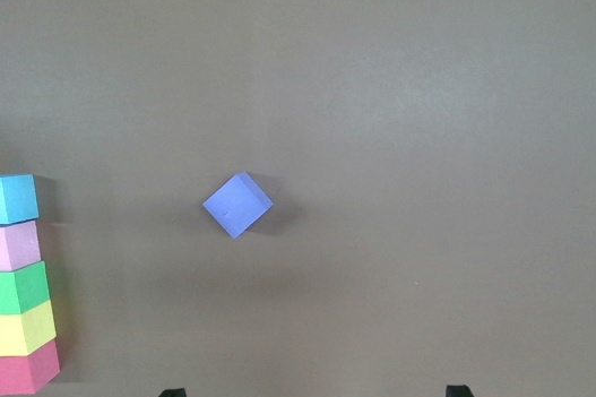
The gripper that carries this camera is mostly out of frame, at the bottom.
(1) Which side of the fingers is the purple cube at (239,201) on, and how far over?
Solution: Close to 0.122 meters left.
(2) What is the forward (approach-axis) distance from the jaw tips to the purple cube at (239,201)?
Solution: About 0.405 meters along the axis.
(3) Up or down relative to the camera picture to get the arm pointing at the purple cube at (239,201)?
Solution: It has to go up to point at the purple cube at (239,201).
